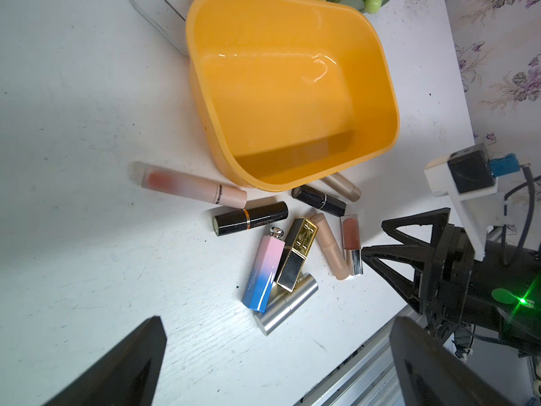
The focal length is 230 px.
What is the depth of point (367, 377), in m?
0.31
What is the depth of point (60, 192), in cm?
17.2
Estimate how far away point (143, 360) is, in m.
0.08
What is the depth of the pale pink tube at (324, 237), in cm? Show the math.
True size ≈ 8.6 cm
Edge pixels: (314, 215), (344, 278)
Size in pixels = √((344 − 314)² + (278 − 215)²) = 70 px
Depth = focal length × true size / size in pixels = 230 × 8.6 / 70 = 28.3 cm
